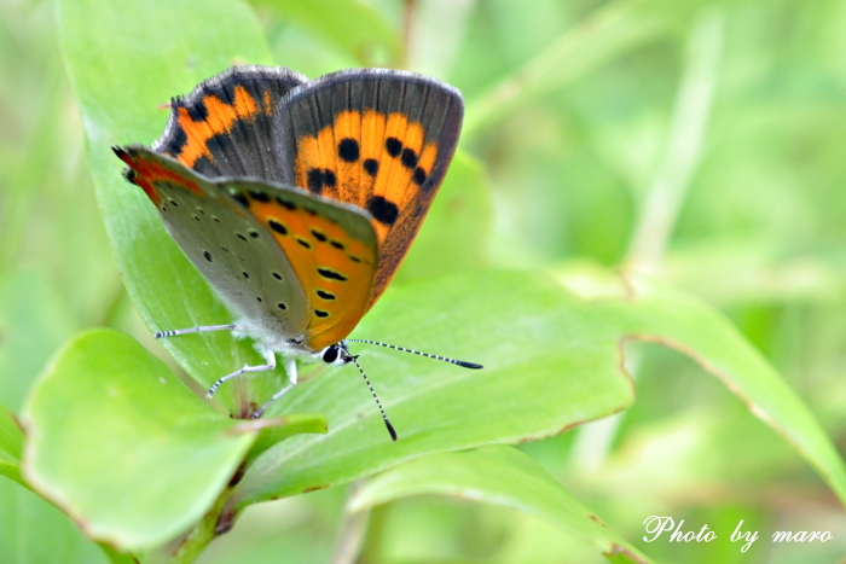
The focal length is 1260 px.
Q1. Let me know whether the green leaf near (444, 394) exceeds 2.9 cm in width.
A1. No

